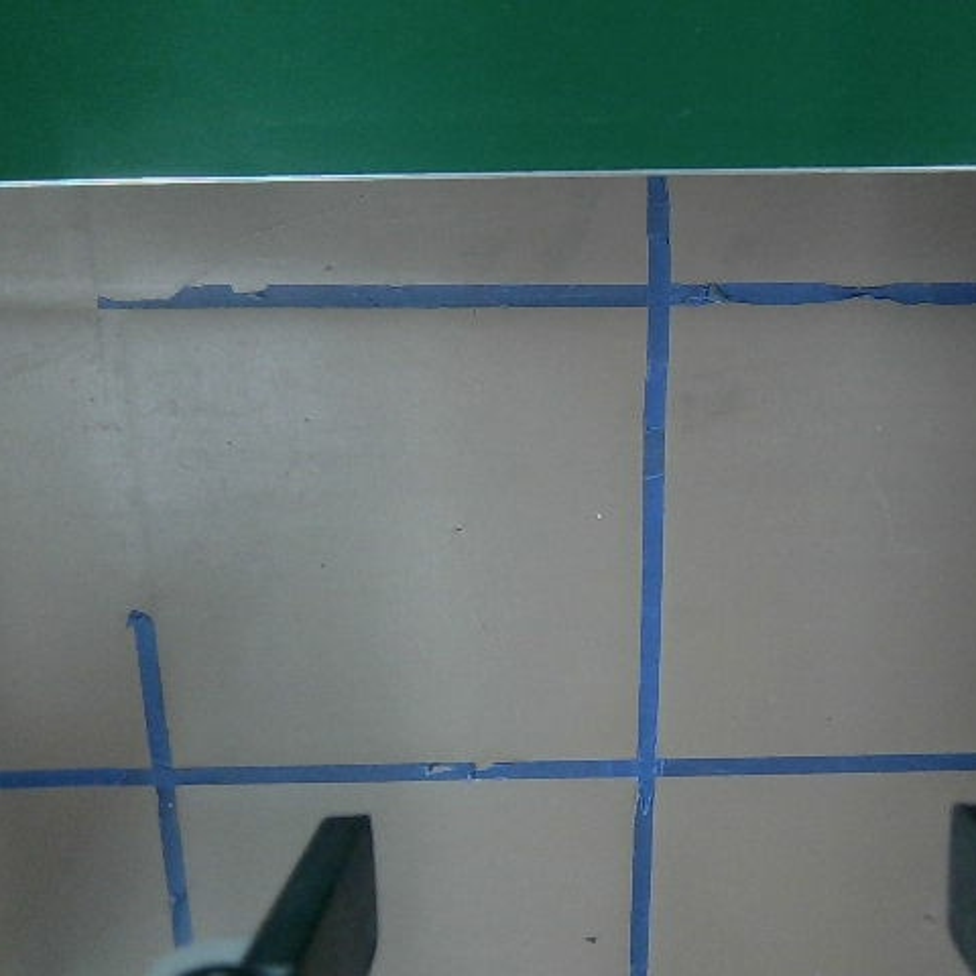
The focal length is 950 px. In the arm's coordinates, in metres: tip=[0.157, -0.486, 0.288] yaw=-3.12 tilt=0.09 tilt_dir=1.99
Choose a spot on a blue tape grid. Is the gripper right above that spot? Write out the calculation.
Blue tape grid: pixel (651, 509)
Where the gripper would land: (591, 492)
Gap right in the picture ≈ 0.029 m
Gap up in the picture ≈ -0.010 m
Picture right, in the arm's axes = (cos(yaw), sin(yaw)) = (cos(-3.12), sin(-3.12)) = (-1.000, -0.022)
Picture up, in the arm's axes = (-sin(yaw), cos(yaw)) = (0.022, -1.000)
Move = gap right · picture right + gap up · picture up = 0.029 · (-1.000, -0.022) + (-0.010) · (0.022, -1.000) = (-0.029, 0.009) m
Goal = tip + move = (0.157, -0.486) + (-0.029, 0.009) = (0.128, -0.477) m
Distance to move = √((-0.029)² + 0.009²) = 0.030 m
Lined up (within 0.02 m)? 0.030 ≥ 0.02, so no
